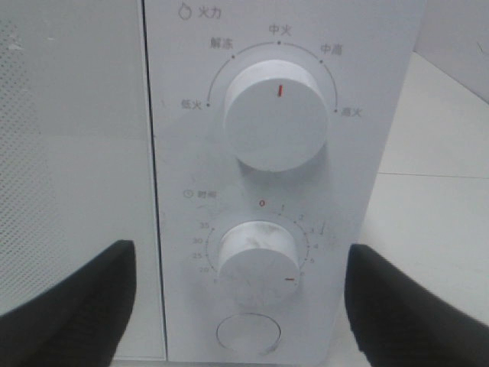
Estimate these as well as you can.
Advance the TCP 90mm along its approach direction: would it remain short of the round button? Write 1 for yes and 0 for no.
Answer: 0
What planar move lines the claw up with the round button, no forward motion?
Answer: Right by 4mm, then down by 89mm.
